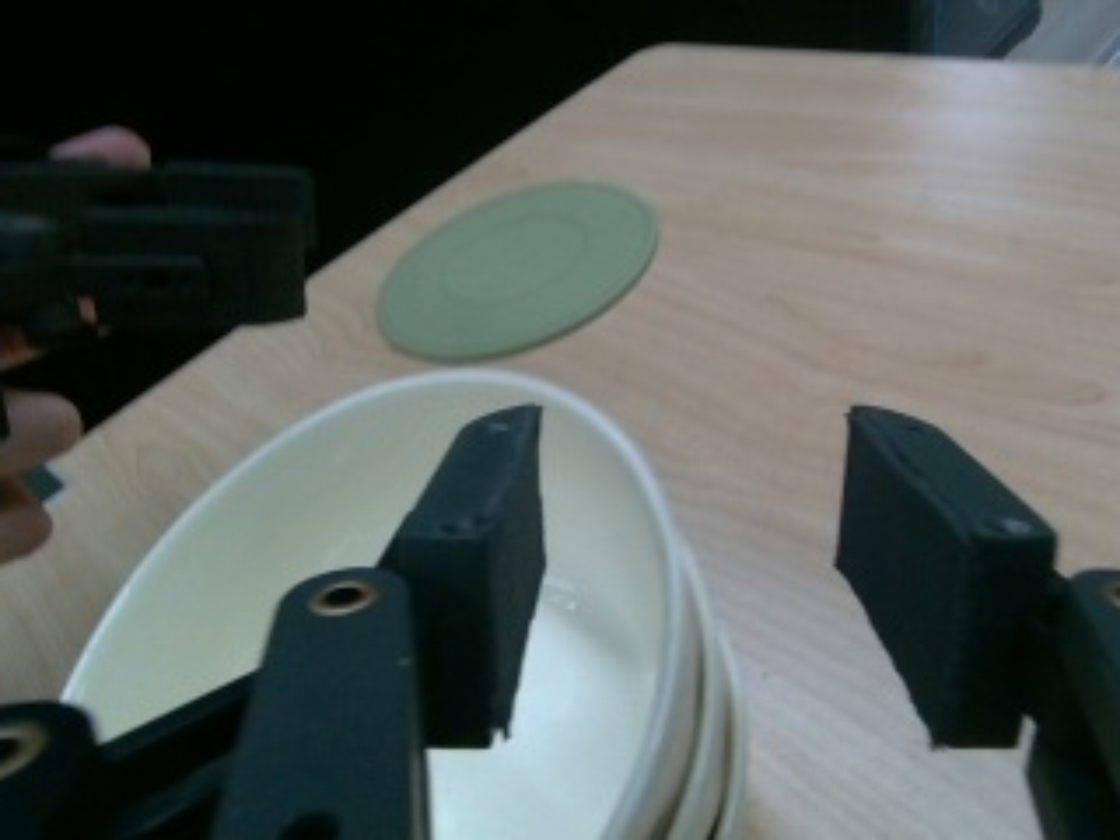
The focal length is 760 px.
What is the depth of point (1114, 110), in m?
0.38
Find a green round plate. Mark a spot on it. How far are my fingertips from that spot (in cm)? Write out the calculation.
Where the fingertips would meet: pixel (692, 463), depth ≈ 11.2 cm
Green round plate: pixel (533, 260), depth ≈ 40.8 cm
Forward = object depth − fingertip depth = 40.8 − 11.2 = 29.6 cm
Right of the fingertips ≈ -6.1 cm
Down from the fingertips ≈ -9.1 cm
Straight-line distance = √(forward² + right² + down²) = √(29.6² + (-6.1)² + (-9.1)²) = 31.6 cm
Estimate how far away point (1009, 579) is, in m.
0.07
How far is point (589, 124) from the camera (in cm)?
52.7
